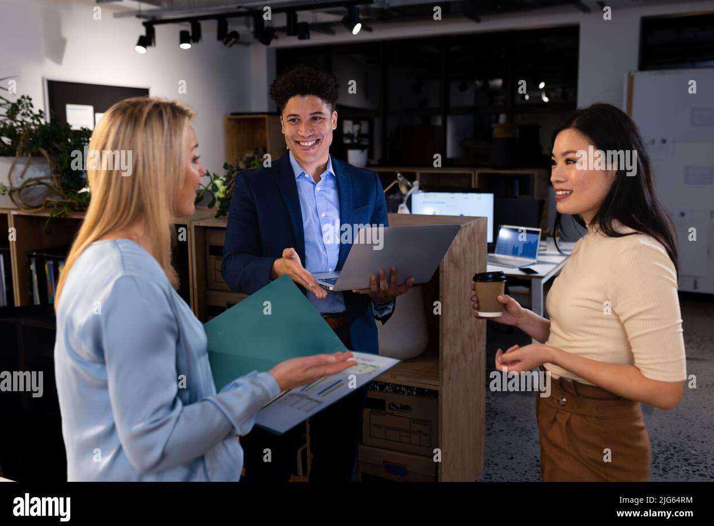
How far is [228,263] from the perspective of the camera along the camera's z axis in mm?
2154

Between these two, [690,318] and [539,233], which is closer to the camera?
[539,233]

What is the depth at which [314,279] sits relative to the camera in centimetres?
188

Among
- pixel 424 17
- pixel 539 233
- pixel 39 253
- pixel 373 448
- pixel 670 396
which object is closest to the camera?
pixel 670 396

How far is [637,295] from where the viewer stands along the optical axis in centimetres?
142

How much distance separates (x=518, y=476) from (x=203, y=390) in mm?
2388

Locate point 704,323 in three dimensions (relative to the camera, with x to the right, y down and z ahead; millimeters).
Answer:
(3144, 546, 5900)

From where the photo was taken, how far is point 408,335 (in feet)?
8.78

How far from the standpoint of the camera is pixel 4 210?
327 centimetres

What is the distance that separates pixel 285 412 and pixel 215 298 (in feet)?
5.20

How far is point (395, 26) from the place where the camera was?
8481 millimetres

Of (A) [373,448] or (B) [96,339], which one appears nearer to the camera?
(B) [96,339]

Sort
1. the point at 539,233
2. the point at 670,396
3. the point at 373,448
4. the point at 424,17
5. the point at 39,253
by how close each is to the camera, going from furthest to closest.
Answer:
the point at 424,17 → the point at 539,233 → the point at 39,253 → the point at 373,448 → the point at 670,396

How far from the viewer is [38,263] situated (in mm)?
3287

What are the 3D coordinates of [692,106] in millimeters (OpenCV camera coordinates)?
(3293, -1540, 6404)

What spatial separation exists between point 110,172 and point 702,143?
6607 mm

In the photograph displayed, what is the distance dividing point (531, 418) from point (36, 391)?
112 inches

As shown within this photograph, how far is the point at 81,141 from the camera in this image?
3201mm

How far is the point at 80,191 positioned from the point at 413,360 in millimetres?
1879

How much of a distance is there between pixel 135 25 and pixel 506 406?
20.1 feet

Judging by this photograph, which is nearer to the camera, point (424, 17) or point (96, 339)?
point (96, 339)

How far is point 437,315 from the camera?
297 centimetres

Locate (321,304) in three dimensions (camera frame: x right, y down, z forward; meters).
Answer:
(-0.12, 0.14, 2.14)
